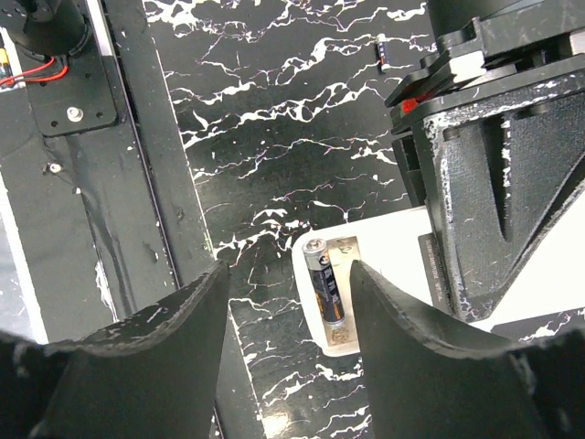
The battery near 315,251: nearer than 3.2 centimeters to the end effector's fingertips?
Yes.
